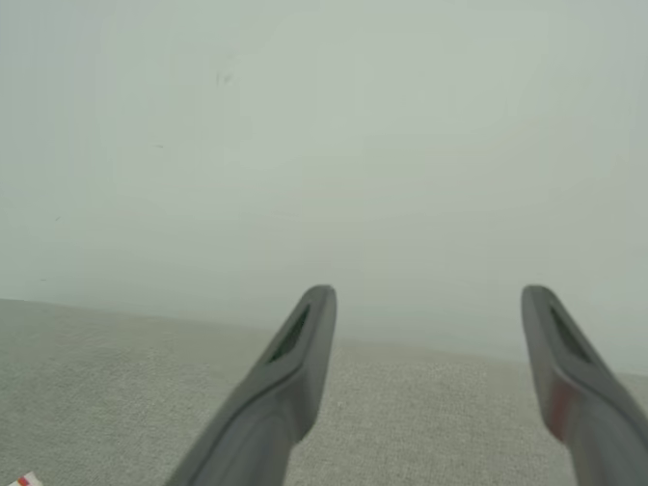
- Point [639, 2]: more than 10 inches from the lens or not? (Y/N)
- Y
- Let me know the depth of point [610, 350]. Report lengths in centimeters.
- 54.8 centimeters or so.
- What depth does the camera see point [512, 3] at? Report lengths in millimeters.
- It's about 496 millimeters away.
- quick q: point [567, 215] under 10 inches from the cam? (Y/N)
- N
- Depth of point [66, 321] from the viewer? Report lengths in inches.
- Its depth is about 21.8 inches.
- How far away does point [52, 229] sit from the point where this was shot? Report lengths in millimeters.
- Maybe 823 millimeters.
